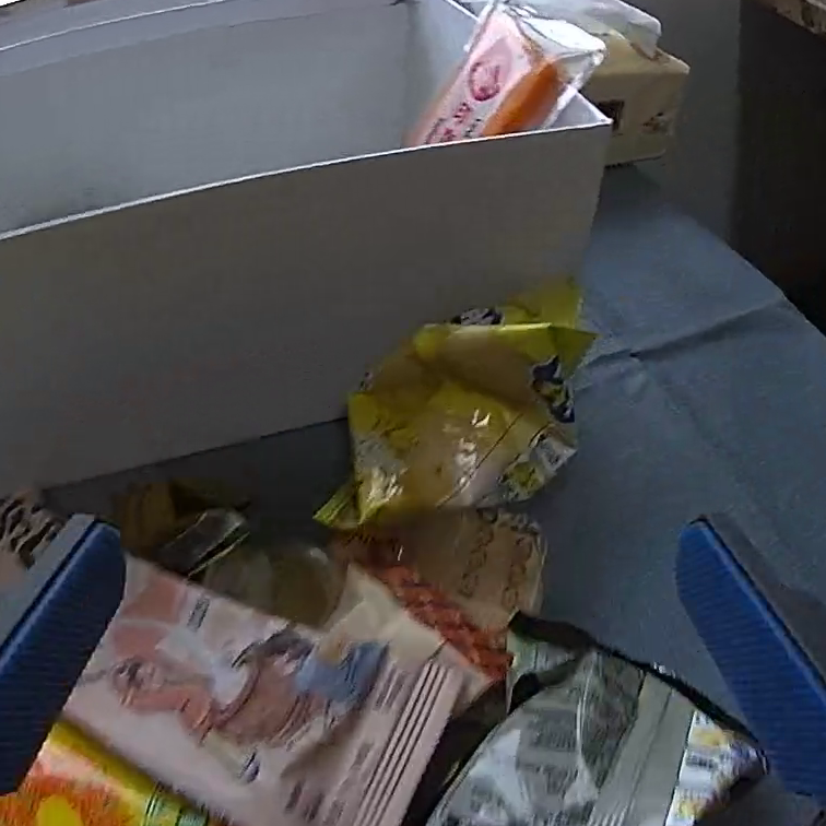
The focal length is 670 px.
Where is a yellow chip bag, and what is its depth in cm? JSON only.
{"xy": [462, 419], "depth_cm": 21.2}
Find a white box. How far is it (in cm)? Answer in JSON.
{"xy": [110, 246], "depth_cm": 18.5}
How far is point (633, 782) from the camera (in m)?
0.134
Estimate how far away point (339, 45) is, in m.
0.370
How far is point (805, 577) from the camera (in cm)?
22.1
